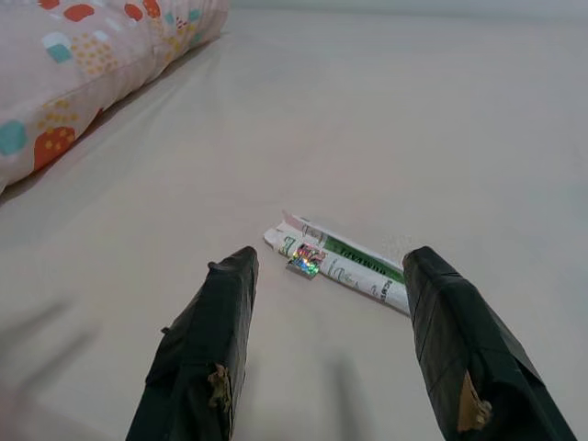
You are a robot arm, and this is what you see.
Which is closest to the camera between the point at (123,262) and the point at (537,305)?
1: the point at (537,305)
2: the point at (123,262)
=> 1
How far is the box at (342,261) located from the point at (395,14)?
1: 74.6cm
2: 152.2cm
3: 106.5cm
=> 1
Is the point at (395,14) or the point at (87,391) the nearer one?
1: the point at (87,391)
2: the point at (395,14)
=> 1
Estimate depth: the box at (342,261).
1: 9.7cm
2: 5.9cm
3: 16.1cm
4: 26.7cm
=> 4
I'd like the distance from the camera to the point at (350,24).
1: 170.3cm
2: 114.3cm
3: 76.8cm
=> 3
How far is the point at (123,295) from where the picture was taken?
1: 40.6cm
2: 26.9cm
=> 2
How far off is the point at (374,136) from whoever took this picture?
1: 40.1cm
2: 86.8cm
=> 1
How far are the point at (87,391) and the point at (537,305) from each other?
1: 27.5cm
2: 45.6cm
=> 1
